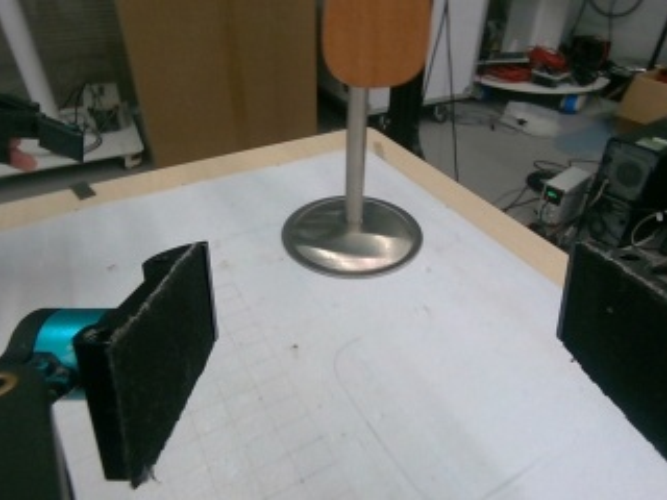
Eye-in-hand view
Pick the farther one: the rounded blade at column 376, row 38 or point column 559, row 169. -> Point column 559, row 169.
Pick the farther one: point column 665, row 157 or point column 188, row 196. -> Point column 665, row 157.
Pick the farther one: point column 440, row 142 or point column 388, row 63. -> Point column 440, row 142.
